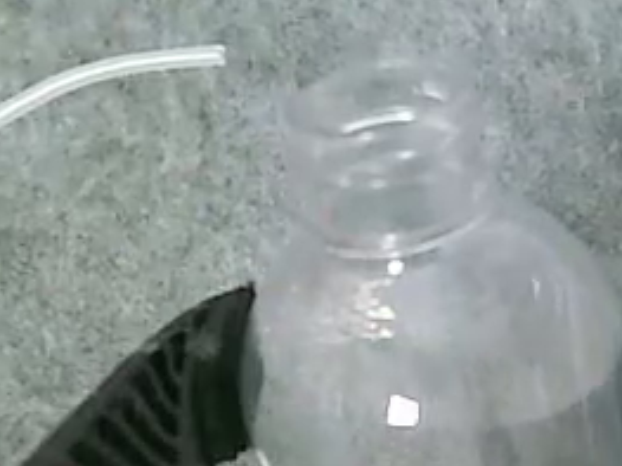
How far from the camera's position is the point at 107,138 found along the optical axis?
208 mm

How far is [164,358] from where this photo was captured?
0.122 m

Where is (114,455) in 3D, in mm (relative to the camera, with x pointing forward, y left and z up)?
(107, 18, -21)

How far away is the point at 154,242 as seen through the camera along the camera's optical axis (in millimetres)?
206

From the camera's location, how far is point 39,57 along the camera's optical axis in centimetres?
20.9

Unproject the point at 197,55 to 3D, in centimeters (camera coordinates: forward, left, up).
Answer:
(21.1, 2.2, 3.5)

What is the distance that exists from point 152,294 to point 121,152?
0.028 m

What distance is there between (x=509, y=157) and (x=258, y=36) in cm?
5.6

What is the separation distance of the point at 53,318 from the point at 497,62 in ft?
0.325

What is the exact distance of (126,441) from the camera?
10.9 cm

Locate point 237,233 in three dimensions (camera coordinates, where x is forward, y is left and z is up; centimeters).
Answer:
(20.7, 1.4, 0.0)

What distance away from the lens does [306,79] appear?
21.2 centimetres

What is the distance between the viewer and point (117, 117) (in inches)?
8.20

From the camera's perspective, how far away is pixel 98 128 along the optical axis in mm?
208

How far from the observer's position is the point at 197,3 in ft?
0.697
